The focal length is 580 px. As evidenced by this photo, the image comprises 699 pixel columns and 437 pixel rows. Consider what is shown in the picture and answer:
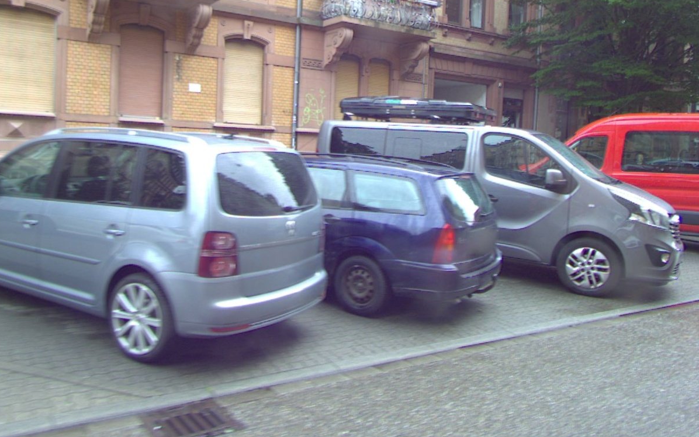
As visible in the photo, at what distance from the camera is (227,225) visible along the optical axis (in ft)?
13.0

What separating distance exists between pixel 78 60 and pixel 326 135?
23.2ft

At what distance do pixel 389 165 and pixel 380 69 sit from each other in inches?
481

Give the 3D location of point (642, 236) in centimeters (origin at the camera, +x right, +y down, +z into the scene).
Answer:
(333, 18, 702)

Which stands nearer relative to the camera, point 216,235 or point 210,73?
point 216,235

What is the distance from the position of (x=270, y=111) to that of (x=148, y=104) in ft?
10.8

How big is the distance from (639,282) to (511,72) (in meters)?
14.3

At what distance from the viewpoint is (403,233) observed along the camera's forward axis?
5.43 metres

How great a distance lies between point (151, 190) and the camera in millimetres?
4192

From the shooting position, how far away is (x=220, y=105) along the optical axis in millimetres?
14497

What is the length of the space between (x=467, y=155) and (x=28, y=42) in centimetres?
983

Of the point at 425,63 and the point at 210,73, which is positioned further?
the point at 425,63

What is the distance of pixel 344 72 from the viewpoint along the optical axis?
16.6m

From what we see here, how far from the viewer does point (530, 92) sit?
70.6ft

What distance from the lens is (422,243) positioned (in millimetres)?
5421

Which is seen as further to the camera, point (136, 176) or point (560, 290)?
point (560, 290)

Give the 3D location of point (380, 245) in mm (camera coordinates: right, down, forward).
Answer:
(282, 242, 5516)

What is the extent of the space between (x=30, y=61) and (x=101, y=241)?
32.1ft

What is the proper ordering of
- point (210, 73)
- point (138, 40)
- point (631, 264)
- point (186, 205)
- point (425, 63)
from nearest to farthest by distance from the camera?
point (186, 205) < point (631, 264) < point (138, 40) < point (210, 73) < point (425, 63)

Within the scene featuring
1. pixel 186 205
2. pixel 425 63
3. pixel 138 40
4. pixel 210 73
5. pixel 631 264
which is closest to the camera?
pixel 186 205

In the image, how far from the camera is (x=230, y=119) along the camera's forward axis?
1477 cm

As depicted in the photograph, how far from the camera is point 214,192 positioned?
12.8 feet

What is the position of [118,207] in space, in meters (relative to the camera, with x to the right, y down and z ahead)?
(-1.73, -0.07, 4.17)
